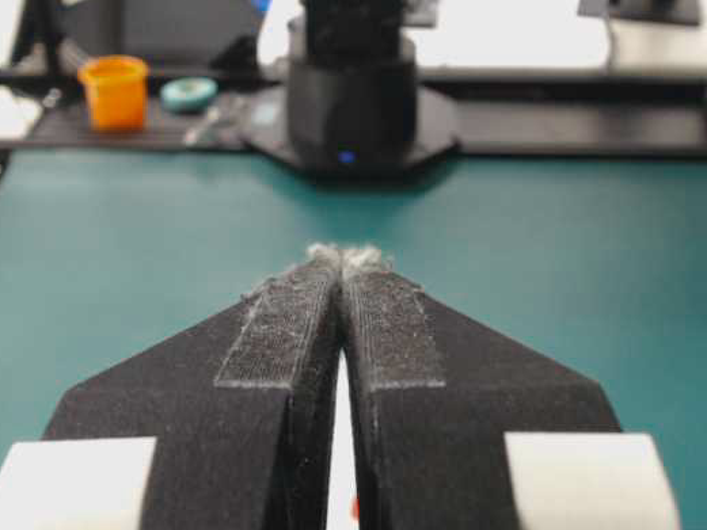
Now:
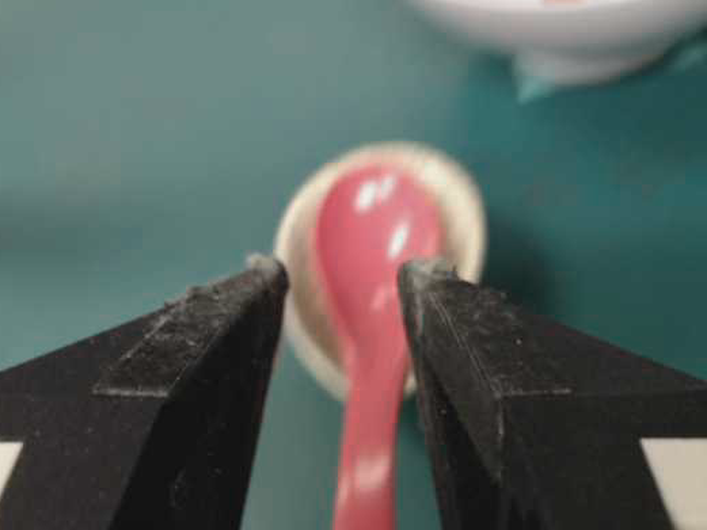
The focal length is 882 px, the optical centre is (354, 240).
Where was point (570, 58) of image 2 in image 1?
out of view
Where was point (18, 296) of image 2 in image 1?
out of view
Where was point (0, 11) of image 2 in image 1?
out of view
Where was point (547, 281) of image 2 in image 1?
out of view
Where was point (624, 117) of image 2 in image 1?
out of view
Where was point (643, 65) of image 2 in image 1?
out of view
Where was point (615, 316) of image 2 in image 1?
out of view
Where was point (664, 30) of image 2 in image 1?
out of view
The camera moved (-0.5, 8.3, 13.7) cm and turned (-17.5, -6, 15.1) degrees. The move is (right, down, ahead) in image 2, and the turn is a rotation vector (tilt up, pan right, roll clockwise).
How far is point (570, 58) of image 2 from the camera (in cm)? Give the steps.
Same point in image 1: out of view, so can't triangulate
Estimated depth: about 28.8 cm
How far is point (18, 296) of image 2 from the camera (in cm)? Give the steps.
Same point in image 1: out of view, so can't triangulate
Estimated depth: about 32.8 cm
